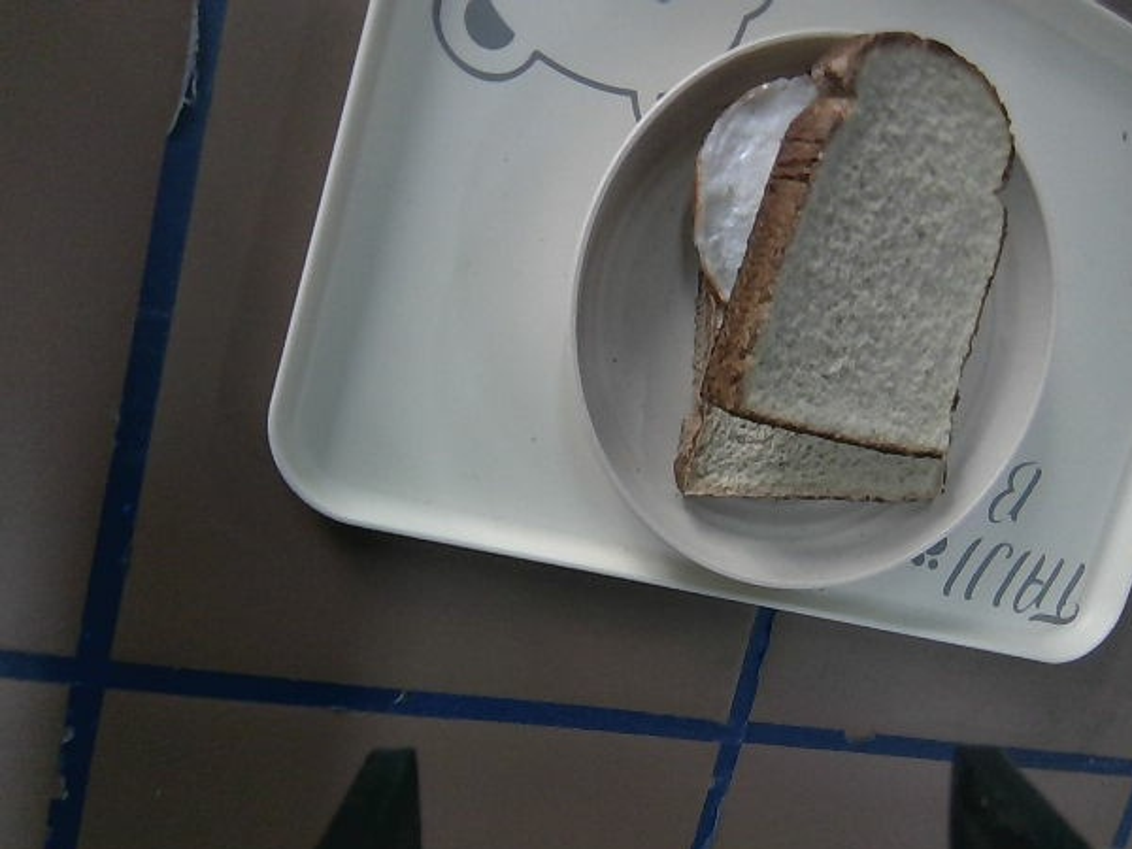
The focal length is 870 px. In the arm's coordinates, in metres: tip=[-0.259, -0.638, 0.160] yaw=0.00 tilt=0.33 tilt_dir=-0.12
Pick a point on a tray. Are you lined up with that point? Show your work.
Tray: pixel (416, 361)
Where the gripper would land: (501, 558)
Offset right in the image ≈ -0.025 m
Offset up in the image ≈ 0.069 m
Image right, in the arm's axes = (cos(yaw), sin(yaw)) = (cos(0.00), sin(0.00)) = (1.000, 0.000)
Image up, in the arm's axes = (-sin(yaw), cos(yaw)) = (0.000, 1.000)
Move = offset right × image right + offset up × image up = -0.025 × (1.000, 0.000) + 0.069 × (0.000, 1.000) = (-0.025, 0.069) m
Goal = tip + move = (-0.259, -0.638) + (-0.025, 0.069) = (-0.284, -0.569) m
Length of the move = √((-0.025)² + 0.069²) = 0.073 m
Lined up (within 0.02 m)? 0.073 ≥ 0.02, so no
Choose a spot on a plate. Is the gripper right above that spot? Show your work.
Plate: pixel (623, 416)
Where the gripper would land: (501, 558)
Offset right in the image ≈ 0.049 m
Offset up in the image ≈ 0.047 m
Image right, in the arm's axes = (cos(yaw), sin(yaw)) = (cos(0.00), sin(0.00)) = (1.000, 0.000)
Image up, in the arm's axes = (-sin(yaw), cos(yaw)) = (0.000, 1.000)
Move = offset right × image right + offset up × image up = 0.049 × (1.000, 0.000) + 0.047 × (0.000, 1.000) = (0.049, 0.047) m
Goal = tip + move = (-0.259, -0.638) + (0.049, 0.047) = (-0.210, -0.591) m
Length of the move = √(0.049² + 0.047²) = 0.068 m
Lined up (within 0.02 m)? 0.068 ≥ 0.02, so no
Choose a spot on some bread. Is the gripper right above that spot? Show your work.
Bread: pixel (870, 285)
Where the gripper would land: (501, 558)
Offset right in the image ≈ 0.116 m
Offset up in the image ≈ 0.090 m
Image right, in the arm's axes = (cos(yaw), sin(yaw)) = (cos(0.00), sin(0.00)) = (1.000, 0.000)
Image up, in the arm's axes = (-sin(yaw), cos(yaw)) = (0.000, 1.000)
Move = offset right × image right + offset up × image up = 0.116 × (1.000, 0.000) + 0.090 × (0.000, 1.000) = (0.116, 0.090) m
Goal = tip + move = (-0.259, -0.638) + (0.116, 0.090) = (-0.143, -0.548) m
Length of the move = √(0.116² + 0.090²) = 0.147 m
Lined up (within 0.02 m)? 0.147 ≥ 0.02, so no
